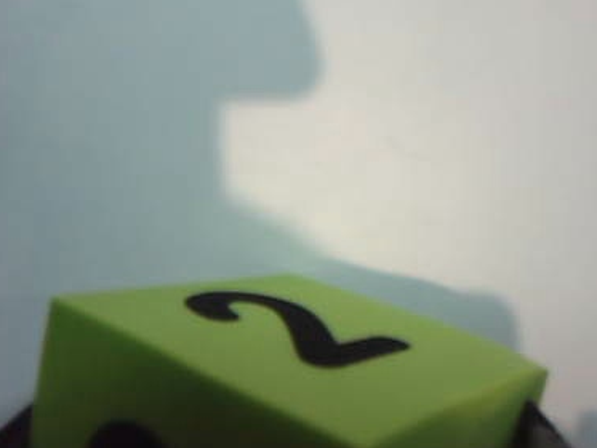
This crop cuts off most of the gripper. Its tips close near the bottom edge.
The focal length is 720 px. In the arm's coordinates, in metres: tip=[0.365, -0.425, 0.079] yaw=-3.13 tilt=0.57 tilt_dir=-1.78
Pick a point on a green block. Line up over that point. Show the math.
Green block: pixel (285, 396)
Going straight down, the gripper lands at: (283, 428)
Offset right in the image ≈ -0.001 m
Offset up in the image ≈ 0.012 m
Image right, in the arm's axes = (cos(yaw), sin(yaw)) = (cos(-3.13), sin(-3.13)) = (-1.000, -0.012)
Image up, in the arm's axes = (-sin(yaw), cos(yaw)) = (0.012, -1.000)
Move = offset right × image right + offset up × image up = -0.001 × (-1.000, -0.012) + 0.012 × (0.012, -1.000) = (0.001, -0.012) m
Goal = tip + move = (0.365, -0.425) + (0.001, -0.012) = (0.366, -0.437) m
Length of the move = √(0.001² + (-0.012)²) = 0.012 m
Already lined up (within 0.02 m)? 0.012 < 0.02, so yes
